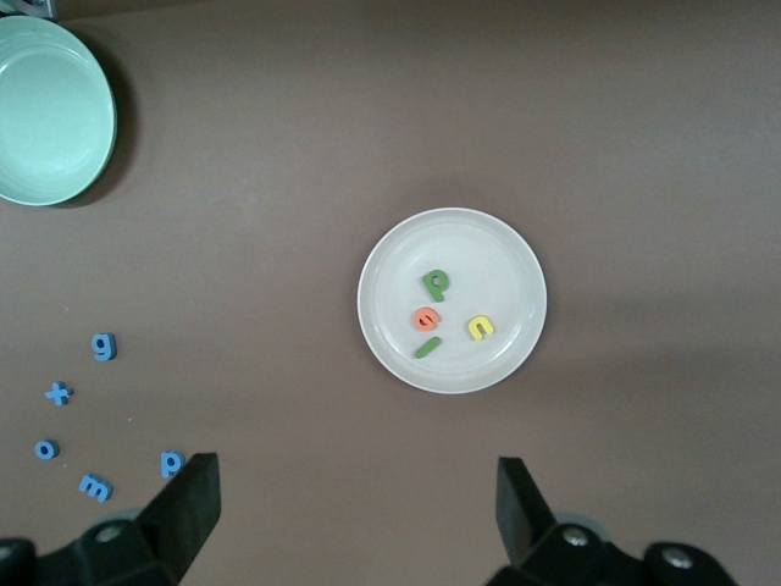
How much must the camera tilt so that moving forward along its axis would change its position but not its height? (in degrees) 80 deg
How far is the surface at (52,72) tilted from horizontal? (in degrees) 2 deg
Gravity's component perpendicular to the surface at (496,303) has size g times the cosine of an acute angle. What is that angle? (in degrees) 2 deg
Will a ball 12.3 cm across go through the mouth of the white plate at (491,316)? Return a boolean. True
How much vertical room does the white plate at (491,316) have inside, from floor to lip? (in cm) 1.9 cm
